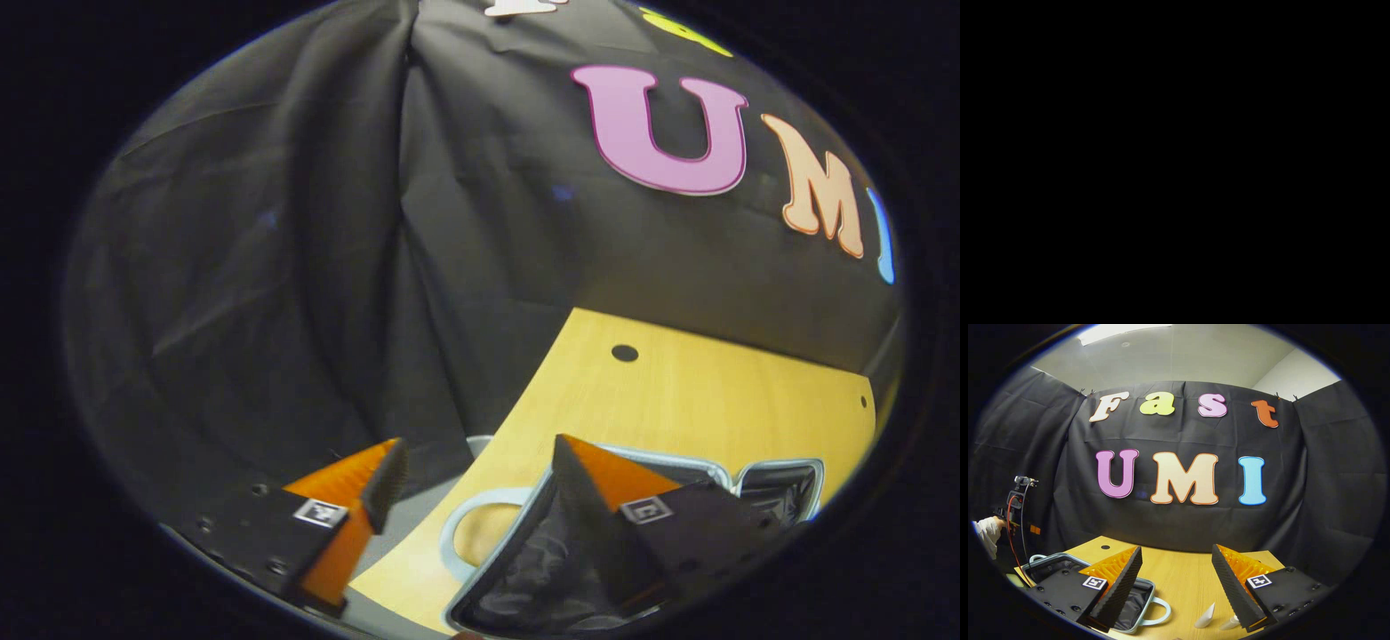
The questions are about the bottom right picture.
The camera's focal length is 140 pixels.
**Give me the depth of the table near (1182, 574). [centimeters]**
Approximately 52.4 cm.

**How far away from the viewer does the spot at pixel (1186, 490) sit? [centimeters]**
Approximately 79.1 cm.

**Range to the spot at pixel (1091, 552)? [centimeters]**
Approximately 60.1 cm.

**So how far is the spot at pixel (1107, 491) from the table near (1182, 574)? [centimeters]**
Approximately 69.0 cm.

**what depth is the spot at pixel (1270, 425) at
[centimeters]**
Approximately 80.5 cm.

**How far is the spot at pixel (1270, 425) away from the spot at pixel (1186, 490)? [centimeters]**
Approximately 83.0 cm.

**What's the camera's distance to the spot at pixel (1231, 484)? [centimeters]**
Approximately 78.9 cm.

